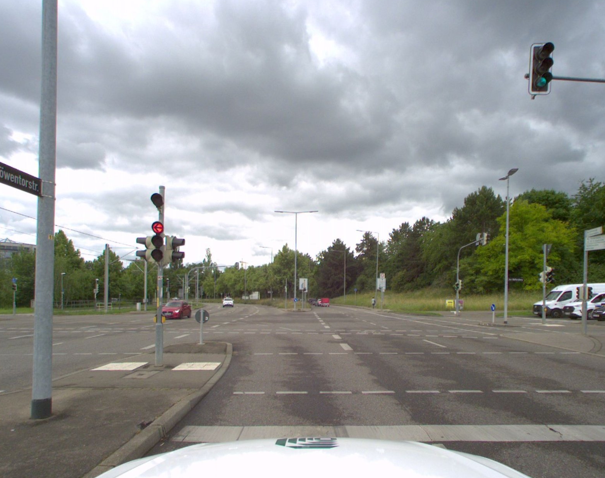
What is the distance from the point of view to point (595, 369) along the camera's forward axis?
7.38 m

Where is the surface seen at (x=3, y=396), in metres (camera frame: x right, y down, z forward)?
(-4.36, 2.27, 5.17)

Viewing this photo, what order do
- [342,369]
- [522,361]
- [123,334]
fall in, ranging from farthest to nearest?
1. [123,334]
2. [522,361]
3. [342,369]

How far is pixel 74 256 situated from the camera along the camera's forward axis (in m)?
63.5

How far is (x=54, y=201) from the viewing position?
4.49m

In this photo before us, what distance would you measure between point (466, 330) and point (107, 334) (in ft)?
52.1

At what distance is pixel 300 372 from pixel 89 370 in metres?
4.36

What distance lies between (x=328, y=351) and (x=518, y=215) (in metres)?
47.4

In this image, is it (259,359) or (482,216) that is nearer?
(259,359)

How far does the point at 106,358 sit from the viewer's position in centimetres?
915

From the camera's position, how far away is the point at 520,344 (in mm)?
11536

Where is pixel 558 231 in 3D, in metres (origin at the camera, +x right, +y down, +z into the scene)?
(31.28, -0.73, 46.76)

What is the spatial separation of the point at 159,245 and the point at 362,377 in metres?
4.95

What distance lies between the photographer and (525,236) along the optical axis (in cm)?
4684

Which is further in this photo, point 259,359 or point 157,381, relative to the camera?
point 259,359

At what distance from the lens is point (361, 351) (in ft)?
33.2

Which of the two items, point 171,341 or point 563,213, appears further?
point 563,213

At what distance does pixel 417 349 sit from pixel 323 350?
275cm

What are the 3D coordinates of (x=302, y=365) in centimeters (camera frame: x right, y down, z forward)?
(-1, 280, 804)

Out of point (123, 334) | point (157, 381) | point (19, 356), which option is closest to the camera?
point (157, 381)

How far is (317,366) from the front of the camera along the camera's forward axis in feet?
26.3

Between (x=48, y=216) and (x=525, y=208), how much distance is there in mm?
52564

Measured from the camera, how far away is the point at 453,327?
18.2m
